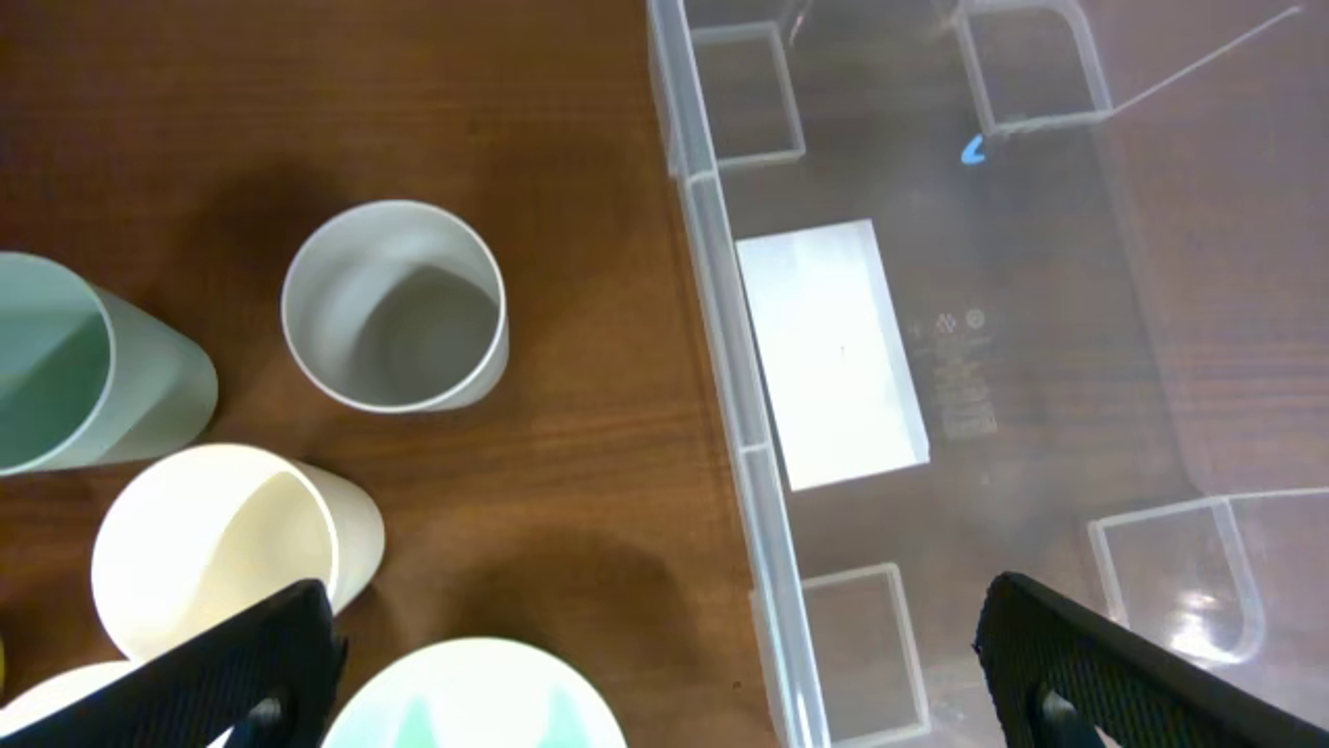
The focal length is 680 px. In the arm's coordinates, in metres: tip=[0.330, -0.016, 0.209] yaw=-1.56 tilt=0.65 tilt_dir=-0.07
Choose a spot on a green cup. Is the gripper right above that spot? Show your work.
Green cup: at (117, 356)
Spot straight below the gripper: (633, 538)
Gap right in the image ≈ -0.178 m
Gap up in the image ≈ 0.063 m
Image right, in the arm's axes = (cos(yaw), sin(yaw)) = (cos(-1.56), sin(-1.56)) = (0.011, -1.000)
Image up, in the arm's axes = (-sin(yaw), cos(yaw)) = (1.000, 0.011)
Move = gap right × image right + gap up × image up = -0.178 × (0.011, -1.000) + 0.063 × (1.000, 0.011) = (0.061, 0.179) m
New position = tip + move = (0.330, -0.016) + (0.061, 0.179) = (0.391, 0.163) m
Length of the move = √(0.061² + 0.179²) = 0.189 m
Lined up (within 0.02 m)? 0.189 ≥ 0.02, so no
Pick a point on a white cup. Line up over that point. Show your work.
White cup: at (395, 300)
Spot straight below the gripper: (633, 538)
Gap right in the image ≈ -0.110 m
Gap up in the image ≈ 0.105 m
Image right, in the arm's axes = (cos(yaw), sin(yaw)) = (cos(-1.56), sin(-1.56)) = (0.011, -1.000)
Image up, in the arm's axes = (-sin(yaw), cos(yaw)) = (1.000, 0.011)
Move = gap right × image right + gap up × image up = -0.110 × (0.011, -1.000) + 0.105 × (1.000, 0.011) = (0.104, 0.111) m
New position = tip + move = (0.330, -0.016) + (0.104, 0.111) = (0.434, 0.095) m
Length of the move = √(0.104² + 0.111²) = 0.152 m
Lined up already (within 0.02 m)? 0.152 ≥ 0.02, so no
